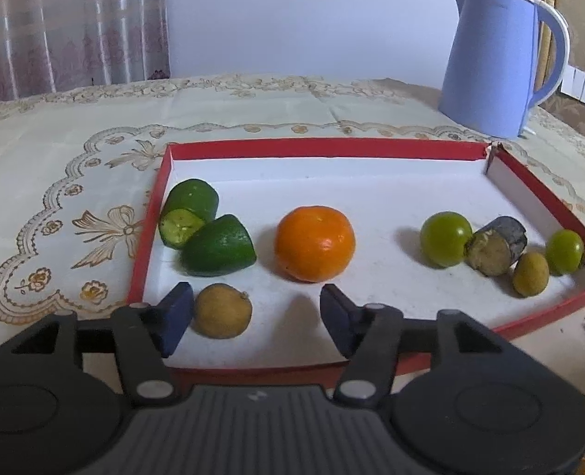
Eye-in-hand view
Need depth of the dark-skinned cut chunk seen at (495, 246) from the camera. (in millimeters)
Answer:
roughly 197mm
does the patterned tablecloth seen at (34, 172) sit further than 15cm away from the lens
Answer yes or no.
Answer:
yes
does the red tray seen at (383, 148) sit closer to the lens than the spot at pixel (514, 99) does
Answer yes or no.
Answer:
yes
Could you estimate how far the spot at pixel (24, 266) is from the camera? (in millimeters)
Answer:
roughly 176mm
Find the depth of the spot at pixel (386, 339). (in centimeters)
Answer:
roughly 8.5cm
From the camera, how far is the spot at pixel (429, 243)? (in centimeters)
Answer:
roughly 20.5cm
